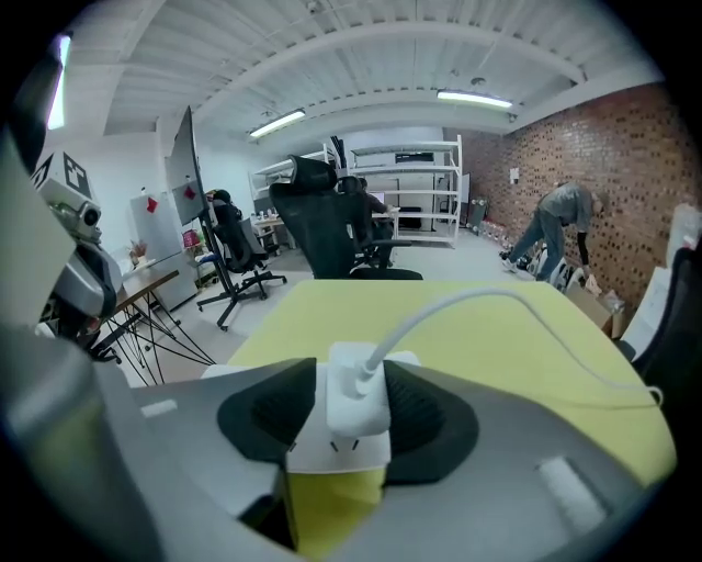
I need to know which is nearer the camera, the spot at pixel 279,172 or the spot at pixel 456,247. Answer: spot at pixel 456,247
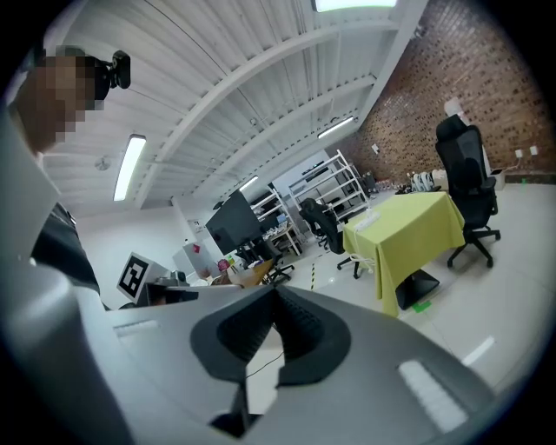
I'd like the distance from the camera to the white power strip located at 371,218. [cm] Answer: 83.3
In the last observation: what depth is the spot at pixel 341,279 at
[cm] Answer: 155.4
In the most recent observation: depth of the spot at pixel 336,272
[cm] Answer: 177.6
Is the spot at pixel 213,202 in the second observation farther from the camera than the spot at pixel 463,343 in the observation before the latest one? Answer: yes
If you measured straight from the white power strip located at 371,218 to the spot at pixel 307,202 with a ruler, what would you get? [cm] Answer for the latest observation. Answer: 85.1
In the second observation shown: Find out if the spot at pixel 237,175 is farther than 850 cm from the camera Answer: no
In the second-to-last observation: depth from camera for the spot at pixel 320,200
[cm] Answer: 79.5
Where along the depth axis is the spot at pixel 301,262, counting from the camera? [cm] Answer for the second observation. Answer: 286.9
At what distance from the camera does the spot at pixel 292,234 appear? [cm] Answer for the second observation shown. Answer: 443.9
